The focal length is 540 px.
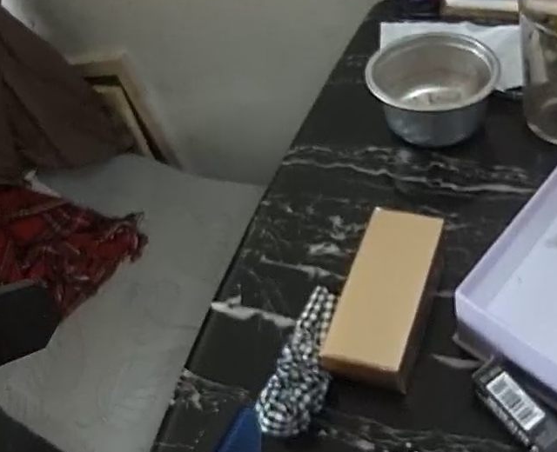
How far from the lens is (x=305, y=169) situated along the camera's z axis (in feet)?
1.363

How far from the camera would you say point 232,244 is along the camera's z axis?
0.765 meters

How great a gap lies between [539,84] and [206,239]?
55.3 centimetres

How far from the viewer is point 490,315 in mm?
239

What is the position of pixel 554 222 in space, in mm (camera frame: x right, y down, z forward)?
(178, -4, 315)

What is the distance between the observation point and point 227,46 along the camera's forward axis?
2.391ft

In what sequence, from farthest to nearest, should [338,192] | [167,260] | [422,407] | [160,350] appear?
[167,260]
[160,350]
[338,192]
[422,407]

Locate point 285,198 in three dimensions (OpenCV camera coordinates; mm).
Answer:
(5, -20, 403)

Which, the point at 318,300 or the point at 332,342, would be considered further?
the point at 318,300

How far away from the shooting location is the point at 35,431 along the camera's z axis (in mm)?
705

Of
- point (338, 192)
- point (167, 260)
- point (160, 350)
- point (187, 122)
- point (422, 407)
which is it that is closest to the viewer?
point (422, 407)

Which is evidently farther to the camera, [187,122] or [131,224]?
[187,122]

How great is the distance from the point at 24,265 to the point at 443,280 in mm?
677

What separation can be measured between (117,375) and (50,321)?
610 millimetres

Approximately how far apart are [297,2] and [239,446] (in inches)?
24.03

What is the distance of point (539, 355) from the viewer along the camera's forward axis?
8.80 inches

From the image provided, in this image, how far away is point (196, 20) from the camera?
0.713 metres

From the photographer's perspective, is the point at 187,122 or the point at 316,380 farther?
the point at 187,122

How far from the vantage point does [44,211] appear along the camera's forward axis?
810mm

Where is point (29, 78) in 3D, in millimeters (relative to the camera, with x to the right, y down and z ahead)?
(-401, -228, 757)

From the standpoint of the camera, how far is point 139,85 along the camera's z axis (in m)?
0.878

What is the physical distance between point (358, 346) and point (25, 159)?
0.701 metres

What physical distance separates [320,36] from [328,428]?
505 millimetres
